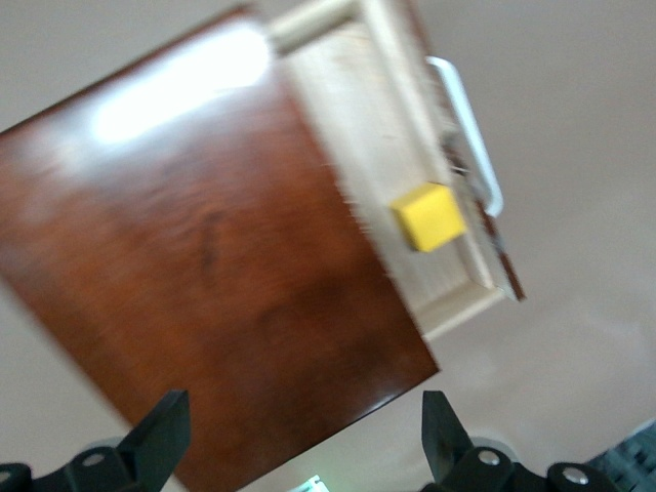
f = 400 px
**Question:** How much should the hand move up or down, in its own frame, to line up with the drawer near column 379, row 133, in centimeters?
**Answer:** The up/down move of the end effector in its own frame that lines it up with the drawer near column 379, row 133 is 15.6 centimeters up.

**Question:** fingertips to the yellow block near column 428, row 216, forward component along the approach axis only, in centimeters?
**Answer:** Around 22.9 centimeters to go.

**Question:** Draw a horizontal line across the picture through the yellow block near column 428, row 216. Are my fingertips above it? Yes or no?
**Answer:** No.

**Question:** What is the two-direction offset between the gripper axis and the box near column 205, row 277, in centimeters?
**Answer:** The in-plane displacement from the gripper axis to the box near column 205, row 277 amounts to 8.8 centimeters to the left and 2.8 centimeters up.

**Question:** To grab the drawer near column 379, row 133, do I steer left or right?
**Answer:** That's right.

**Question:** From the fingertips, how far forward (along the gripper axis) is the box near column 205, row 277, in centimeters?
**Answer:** 14.9 centimeters along the approach axis.

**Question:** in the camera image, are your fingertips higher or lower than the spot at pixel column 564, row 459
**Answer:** The fingertips are higher in the camera image.

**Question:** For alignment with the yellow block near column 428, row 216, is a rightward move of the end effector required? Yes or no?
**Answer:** yes

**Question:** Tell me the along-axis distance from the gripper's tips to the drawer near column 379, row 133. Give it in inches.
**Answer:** Around 9.5 inches to go.

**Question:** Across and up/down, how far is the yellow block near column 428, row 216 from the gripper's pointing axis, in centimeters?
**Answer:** The gripper should go 10.5 centimeters to the right and 7.5 centimeters up.

